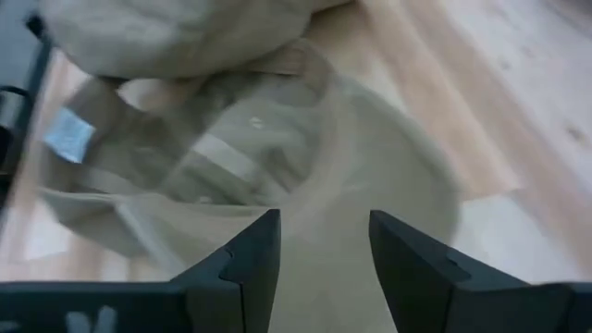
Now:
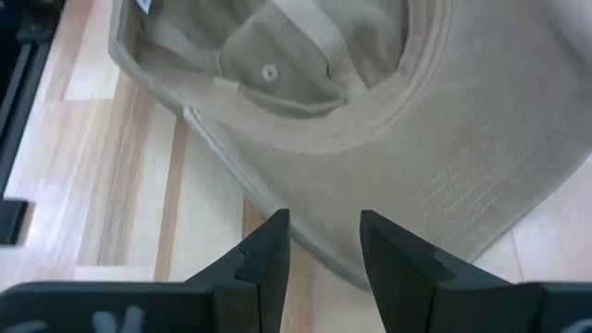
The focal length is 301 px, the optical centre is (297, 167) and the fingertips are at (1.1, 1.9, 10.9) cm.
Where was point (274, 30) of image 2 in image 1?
[200, 171]
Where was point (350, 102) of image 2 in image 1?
[274, 205]
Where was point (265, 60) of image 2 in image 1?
[198, 193]
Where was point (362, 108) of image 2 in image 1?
[286, 207]
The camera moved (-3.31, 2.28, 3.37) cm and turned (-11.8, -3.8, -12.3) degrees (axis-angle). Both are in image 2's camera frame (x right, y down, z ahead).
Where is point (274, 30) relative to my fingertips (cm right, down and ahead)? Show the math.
In image 1: (200, 171)
Lens distortion: small
With the camera's turn undone = (200, 171) rotated by (11.8, 3.8, 12.3) degrees = (227, 90)
Disparity in y = 90 - 30 = 60 px
Pixels from centre = 90 - 167 = -77 px
Depth = (focal length · move down - pixels from centre · move ahead) / disparity = (301 · 2.28 - (-77) · 3.37) / 60 = (686.28 - (-259.49)) / 60 = 945.77 / 60 = 15.8 cm
Right of the camera = (x - centre x) · depth / focal length = (274 - 297) · 15.8 / 301 = -1.2 cm
Down from the camera = (y - centre y) · depth / focal length = (30 - 167) · 15.8 / 301 = -7.2 cm
From the fingertips = (right, down, depth) - fingertips = (-1.2, -7.2, 15.8) - (1.1, 1.9, 10.9) = (-2.3, -9.1, 4.9) cm
Would closing now pinch that exact spot? no
